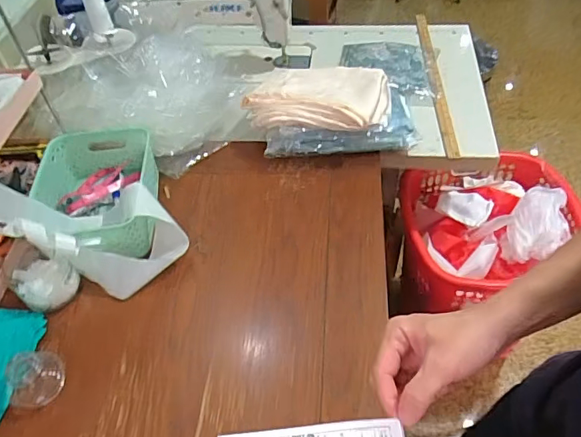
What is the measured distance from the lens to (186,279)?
0.817m

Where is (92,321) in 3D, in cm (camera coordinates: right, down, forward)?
(-32.0, 16.6, 78.2)

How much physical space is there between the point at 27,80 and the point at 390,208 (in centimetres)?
99.1

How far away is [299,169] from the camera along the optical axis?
965 mm

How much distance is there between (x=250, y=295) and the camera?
0.804m

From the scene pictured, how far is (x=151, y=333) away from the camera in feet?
2.479

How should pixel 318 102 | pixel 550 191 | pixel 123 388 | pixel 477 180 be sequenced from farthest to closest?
pixel 477 180, pixel 550 191, pixel 318 102, pixel 123 388

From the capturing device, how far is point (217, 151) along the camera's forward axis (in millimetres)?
1025

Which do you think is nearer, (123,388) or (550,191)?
(123,388)

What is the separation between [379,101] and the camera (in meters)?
0.962

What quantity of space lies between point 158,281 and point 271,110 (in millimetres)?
392

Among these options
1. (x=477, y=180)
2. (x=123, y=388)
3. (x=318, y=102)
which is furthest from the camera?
(x=477, y=180)

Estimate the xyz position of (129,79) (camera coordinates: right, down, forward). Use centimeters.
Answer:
(-35.6, -30.7, 107.2)

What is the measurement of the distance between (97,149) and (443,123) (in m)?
0.735

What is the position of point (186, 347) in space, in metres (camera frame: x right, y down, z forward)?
(-0.160, 0.199, 0.742)

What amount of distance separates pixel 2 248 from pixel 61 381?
29.8 cm

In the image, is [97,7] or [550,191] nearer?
[97,7]

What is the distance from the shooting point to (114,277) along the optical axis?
0.786m

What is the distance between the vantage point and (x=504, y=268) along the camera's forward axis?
1115 mm

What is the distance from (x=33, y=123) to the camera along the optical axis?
1.031 meters

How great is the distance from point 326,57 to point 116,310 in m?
0.907

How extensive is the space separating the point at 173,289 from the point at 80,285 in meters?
0.163

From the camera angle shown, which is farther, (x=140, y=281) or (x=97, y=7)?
(x=97, y=7)
